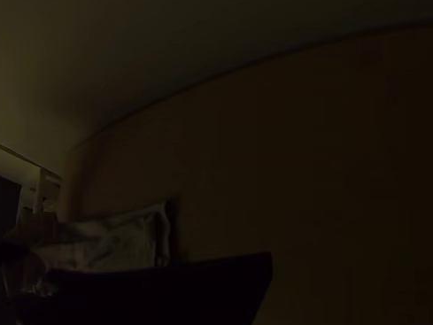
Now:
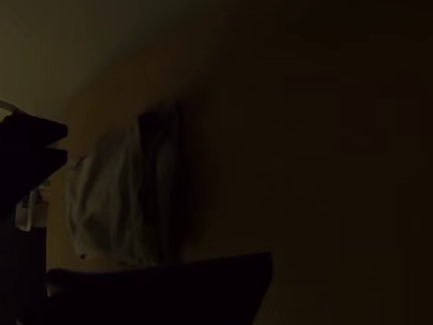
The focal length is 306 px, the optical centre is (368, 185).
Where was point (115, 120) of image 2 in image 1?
[117, 184]
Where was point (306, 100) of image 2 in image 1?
[296, 195]
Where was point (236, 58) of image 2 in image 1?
[230, 143]
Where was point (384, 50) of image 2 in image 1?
[362, 149]
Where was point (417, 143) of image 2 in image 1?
[390, 239]
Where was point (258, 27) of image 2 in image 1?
[247, 113]
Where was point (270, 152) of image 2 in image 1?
[268, 240]
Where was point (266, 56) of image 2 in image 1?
[257, 145]
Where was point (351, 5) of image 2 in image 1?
[332, 97]
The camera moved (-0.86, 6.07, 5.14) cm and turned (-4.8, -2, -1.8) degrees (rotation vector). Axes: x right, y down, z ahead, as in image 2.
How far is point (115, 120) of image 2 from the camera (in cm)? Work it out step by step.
In image 1: (117, 184)
Lens distortion: too large to triangulate
Depth ≈ 38.4 cm
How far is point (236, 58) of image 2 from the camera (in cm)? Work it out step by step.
In image 1: (230, 143)
Lens distortion: too large to triangulate
Depth ≈ 31.7 cm
